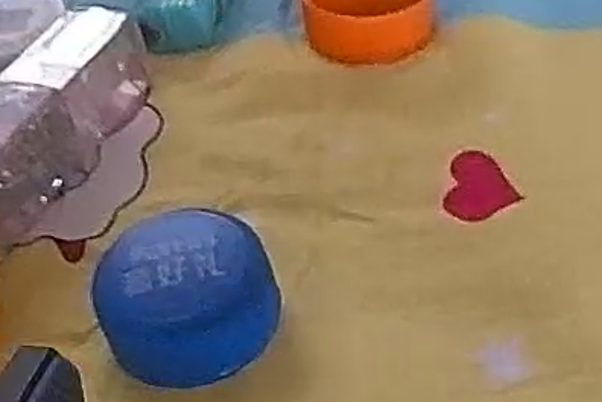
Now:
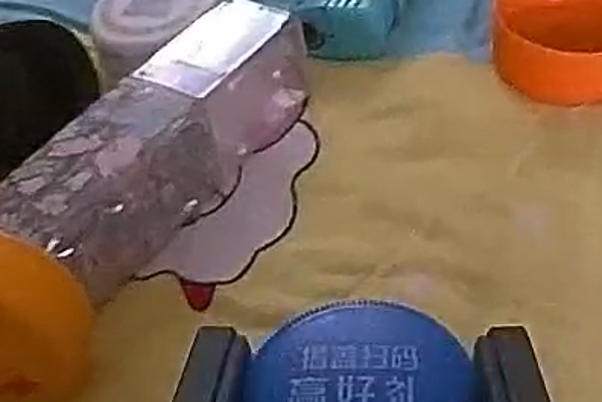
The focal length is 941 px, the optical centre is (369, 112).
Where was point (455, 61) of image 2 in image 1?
[273, 39]
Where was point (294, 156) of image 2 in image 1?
[142, 133]
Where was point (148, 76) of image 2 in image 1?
[12, 77]
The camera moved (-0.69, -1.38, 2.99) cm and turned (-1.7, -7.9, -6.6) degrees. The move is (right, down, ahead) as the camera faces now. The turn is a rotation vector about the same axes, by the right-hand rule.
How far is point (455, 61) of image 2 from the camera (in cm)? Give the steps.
Match in image 1: (273, 39)
Lens distortion: small
Without the rotation = (273, 39) rotated by (1.7, 7.9, 6.6) degrees = (413, 8)
Disparity in y = 8 - 61 = -53 px
Pixels from centre = 8 - 112 = -104 px
Depth = (focal length * move down - pixels from centre * move ahead) / disparity = (941 * (-1.38) - (-104) * 2.99) / (-53) = (-1298.58 - (-310.96)) / (-53) = -987.62 / (-53) = 18.6 cm
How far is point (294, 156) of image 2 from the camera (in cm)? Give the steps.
Match in image 1: (142, 133)
Lens distortion: small
Without the rotation = (142, 133) rotated by (1.7, 7.9, 6.6) degrees = (276, 87)
Disparity in y = 87 - 156 = -69 px
Pixels from centre = 87 - 112 = -25 px
Depth = (focal length * move down - pixels from centre * move ahead) / disparity = (941 * (-1.38) - (-25) * 2.99) / (-69) = (-1298.58 - (-74.75)) / (-69) = -1223.83 / (-69) = 17.7 cm
